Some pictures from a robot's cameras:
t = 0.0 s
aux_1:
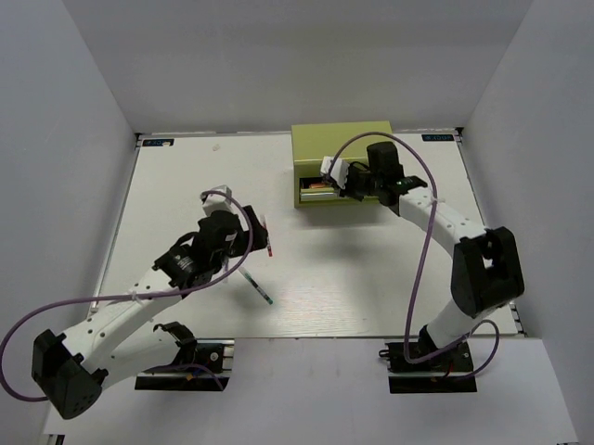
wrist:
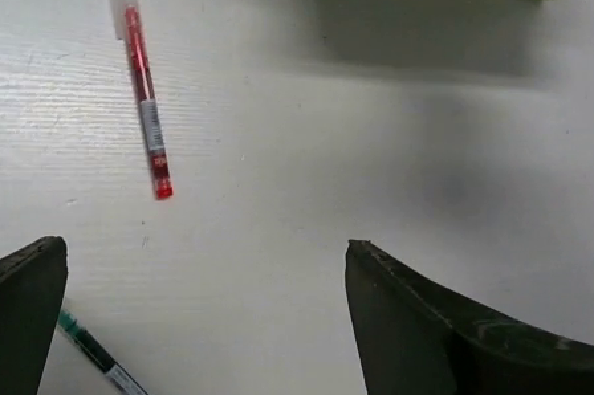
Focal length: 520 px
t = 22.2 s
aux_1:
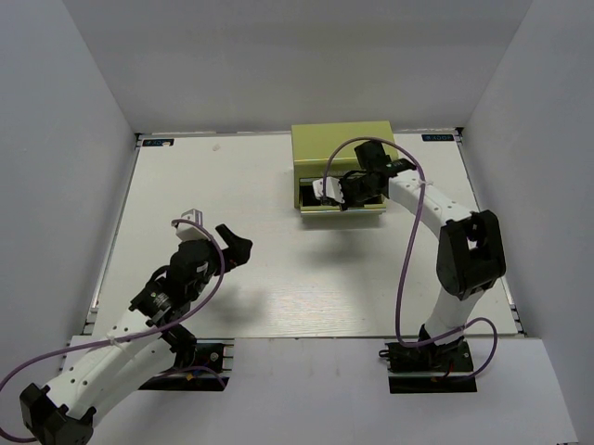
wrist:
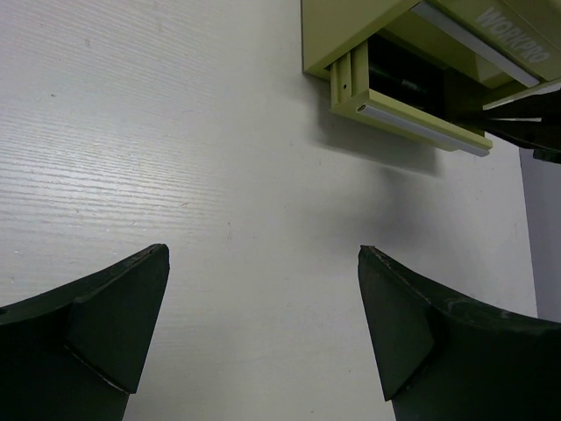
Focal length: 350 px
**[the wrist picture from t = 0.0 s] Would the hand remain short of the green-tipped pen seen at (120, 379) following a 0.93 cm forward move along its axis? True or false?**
True.

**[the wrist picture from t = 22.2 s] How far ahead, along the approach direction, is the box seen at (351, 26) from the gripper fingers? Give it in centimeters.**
The forward offset of the box seen at (351, 26) from the gripper's fingertips along the gripper's axis is 26.1 cm.

